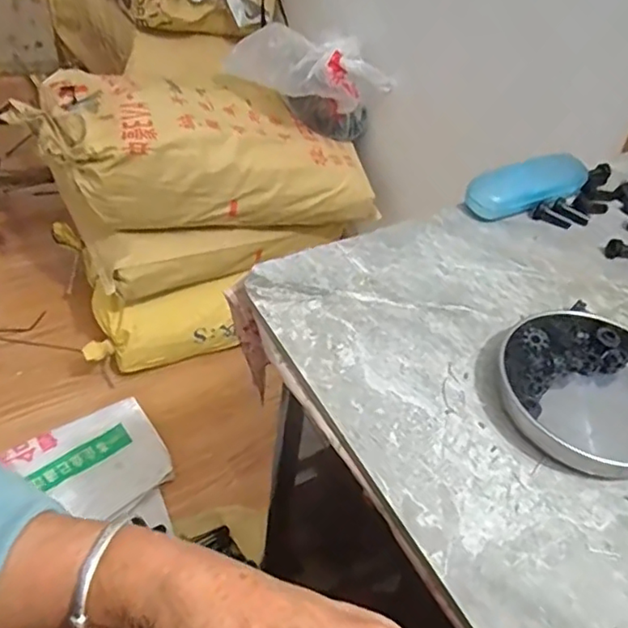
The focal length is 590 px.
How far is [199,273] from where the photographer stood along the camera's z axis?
127.4cm

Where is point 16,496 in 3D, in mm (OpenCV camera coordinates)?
(-135, 83, 270)

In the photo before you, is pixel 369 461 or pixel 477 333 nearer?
pixel 369 461

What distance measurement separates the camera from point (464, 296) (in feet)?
1.743

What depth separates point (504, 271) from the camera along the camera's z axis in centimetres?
56.5

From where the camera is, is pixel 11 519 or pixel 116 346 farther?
pixel 116 346

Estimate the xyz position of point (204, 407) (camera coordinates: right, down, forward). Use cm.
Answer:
(-25.1, 21.4, 135.9)

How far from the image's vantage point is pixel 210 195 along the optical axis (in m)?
1.192

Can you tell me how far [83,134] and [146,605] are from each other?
3.449ft

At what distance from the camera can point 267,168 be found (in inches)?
48.23

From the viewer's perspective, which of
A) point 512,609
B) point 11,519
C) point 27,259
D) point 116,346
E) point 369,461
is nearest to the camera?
point 11,519

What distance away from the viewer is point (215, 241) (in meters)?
1.259

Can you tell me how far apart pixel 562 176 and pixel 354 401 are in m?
0.372

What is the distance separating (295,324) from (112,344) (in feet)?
3.112

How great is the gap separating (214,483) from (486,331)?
0.895m

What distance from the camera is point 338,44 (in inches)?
48.32

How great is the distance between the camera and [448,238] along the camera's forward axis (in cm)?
59.2

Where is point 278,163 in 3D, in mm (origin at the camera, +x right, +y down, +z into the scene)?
(-73, -313, 1238)

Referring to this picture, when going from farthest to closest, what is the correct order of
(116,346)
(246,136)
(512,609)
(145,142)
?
(116,346), (246,136), (145,142), (512,609)

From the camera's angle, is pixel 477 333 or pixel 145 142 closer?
pixel 477 333

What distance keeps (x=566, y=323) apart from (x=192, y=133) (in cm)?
84.4

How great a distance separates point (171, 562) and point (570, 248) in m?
0.514

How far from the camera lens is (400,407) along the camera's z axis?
0.440 m
